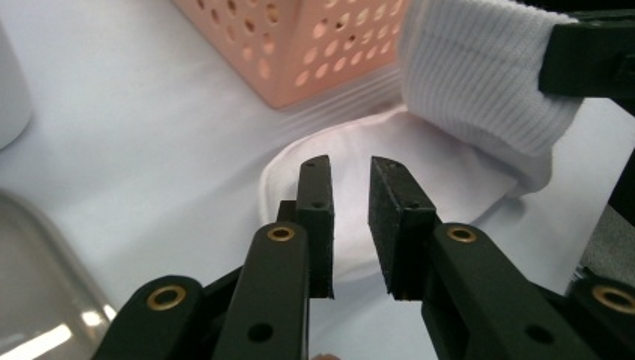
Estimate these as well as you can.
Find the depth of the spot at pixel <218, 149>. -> It's roughly 16.0 cm from the lens.
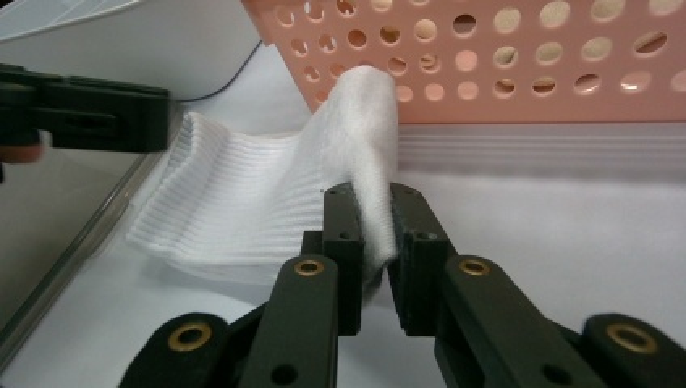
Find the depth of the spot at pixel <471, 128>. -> It's roughly 17.4 cm from the lens.
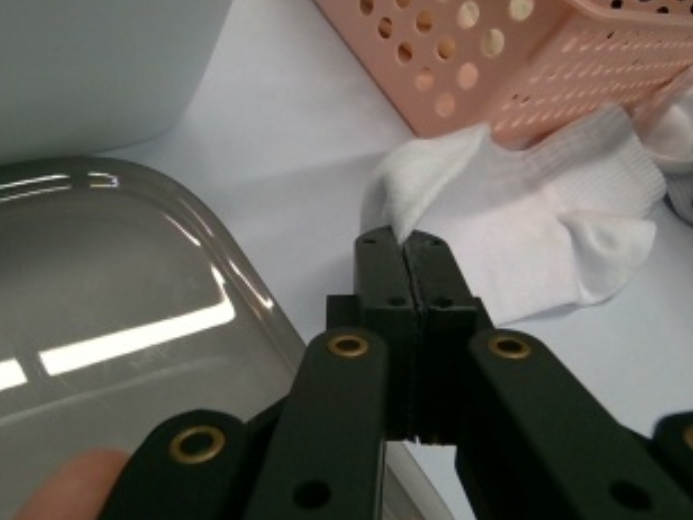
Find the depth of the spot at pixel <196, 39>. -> It's roughly 12.5 cm from the lens.
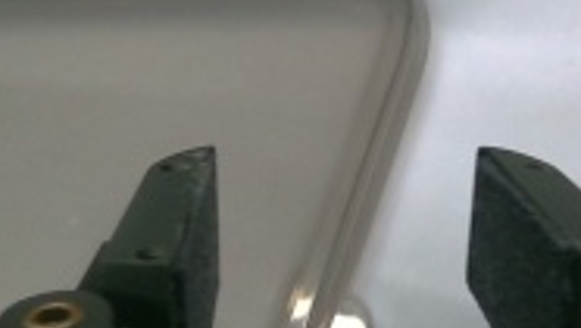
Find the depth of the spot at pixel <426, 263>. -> It's roughly 13.3 cm from the lens.
